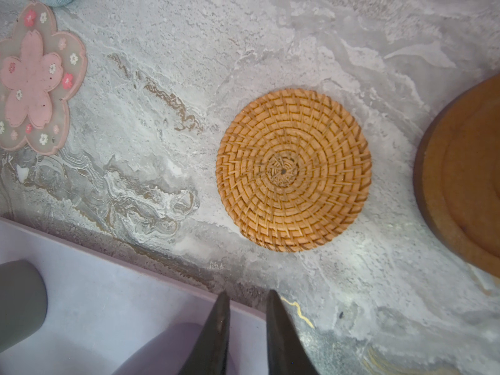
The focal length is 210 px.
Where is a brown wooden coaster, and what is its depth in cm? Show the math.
Location: (490, 172)
Edges: (479, 84), (479, 267)
Apparent span = 267 - 84 = 183 px
Actual span ≈ 9.5 cm
Distance from the camera = focal length · actual span / apparent span = 210 · 9.5 / 183 = 10.9 cm
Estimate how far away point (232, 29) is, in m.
0.165
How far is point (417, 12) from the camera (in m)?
0.132
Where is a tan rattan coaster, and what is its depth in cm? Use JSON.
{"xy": [293, 170], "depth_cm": 15.0}
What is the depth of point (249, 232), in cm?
15.7
